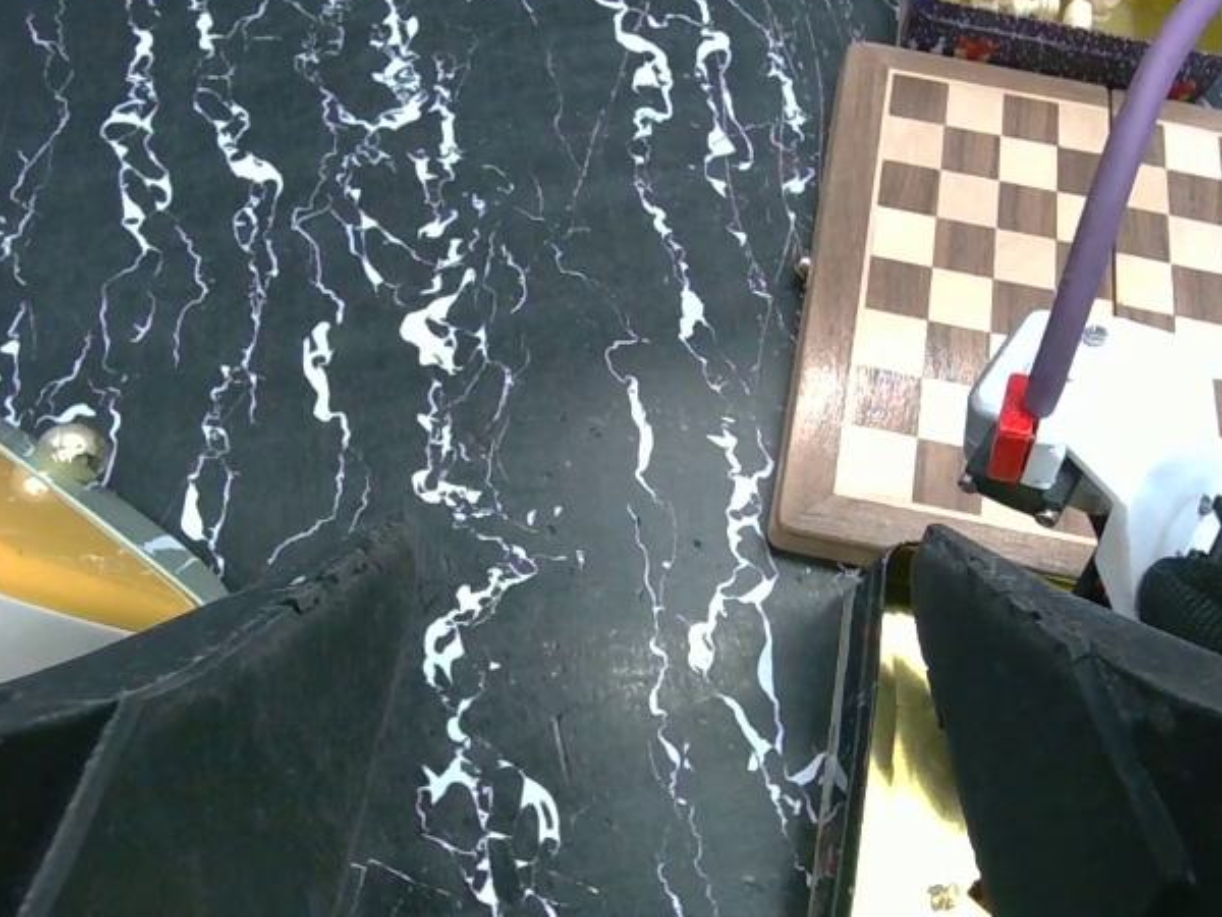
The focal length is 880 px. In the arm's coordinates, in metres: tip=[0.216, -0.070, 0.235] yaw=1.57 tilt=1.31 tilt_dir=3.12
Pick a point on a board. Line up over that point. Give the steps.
Board: at (962, 141)
Where the gripper would land: (630, 714)
Error right in the image ≈ 0.166 m
Error up in the image ≈ 0.282 m
Image right, in the arm's axes = (cos(yaw), sin(yaw)) = (cos(1.57), sin(1.57)) = (0.001, 1.000)
Image up, in the arm's axes = (-sin(yaw), cos(yaw)) = (-1.000, 0.001)
Move = error right * image right + error up * image up = 0.166 * (0.001, 1.000) + 0.282 * (-1.000, 0.001) = (-0.282, 0.166) m
New position = tip + move = (0.216, -0.070) + (-0.282, 0.166) = (-0.066, 0.096) m
Distance to move = sqrt((-0.282)^2 + 0.166^2) = 0.327 m
Lined up already (within 0.02 m)? 0.327 >= 0.02, so no
